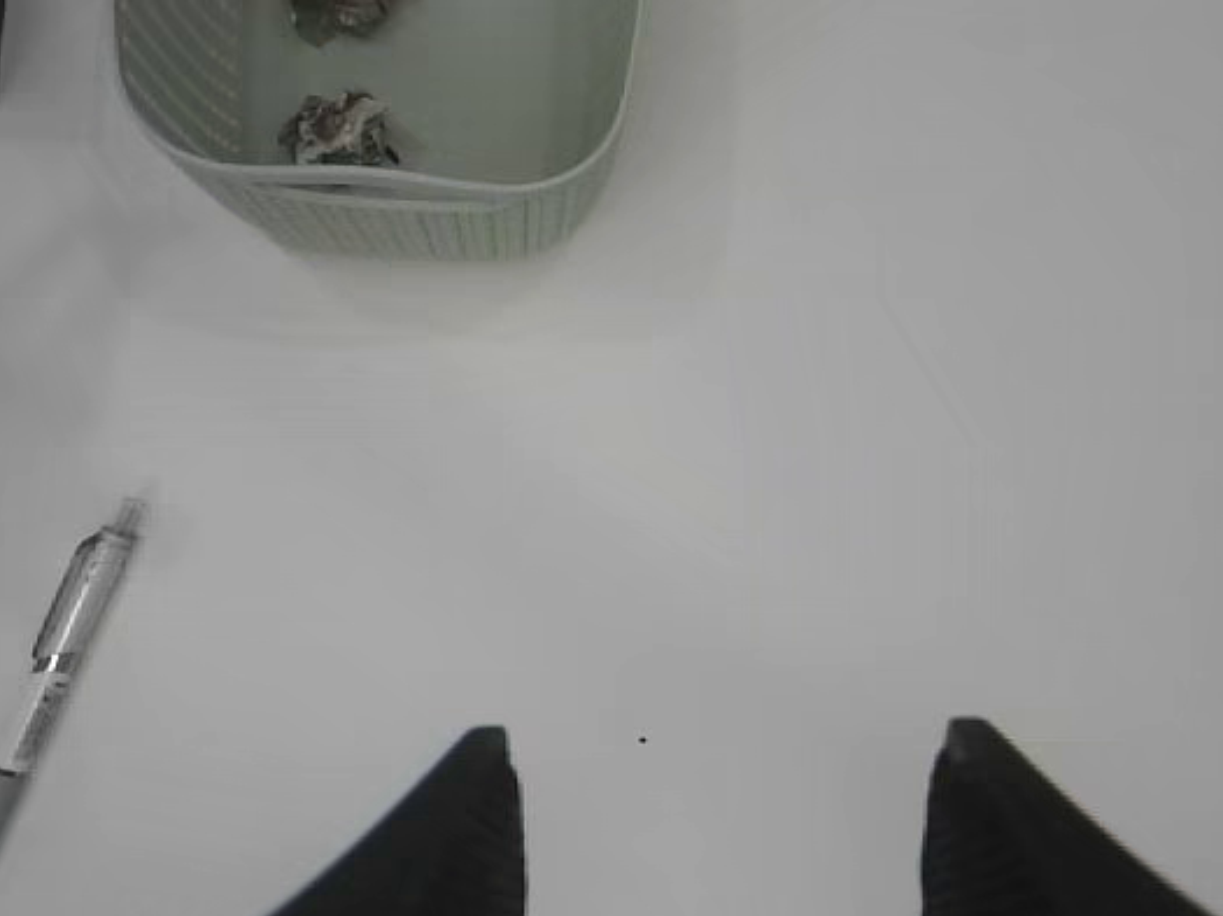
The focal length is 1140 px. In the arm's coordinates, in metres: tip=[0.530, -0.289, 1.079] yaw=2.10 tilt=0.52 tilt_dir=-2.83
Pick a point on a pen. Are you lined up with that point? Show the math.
Pen: pixel (99, 565)
Where the gripper would land: (605, 649)
Error right in the picture: about -0.173 m
Error up in the picture: about 0.032 m
Picture right, in the arm's axes = (cos(yaw), sin(yaw)) = (cos(2.10), sin(2.10)) = (-0.505, 0.863)
Picture up, in the arm's axes = (-sin(yaw), cos(yaw)) = (-0.863, -0.505)
Move = error right * picture right + error up * picture up = -0.173 * (-0.505, 0.863) + 0.032 * (-0.863, -0.505) = (0.060, -0.165) m
Goal = tip + move = (0.530, -0.289) + (0.060, -0.165) = (0.590, -0.454) m
Distance to move = sqrt(0.060^2 + (-0.165)^2) = 0.176 m
Lined up (within 0.02 m)? 0.176 >= 0.02, so no
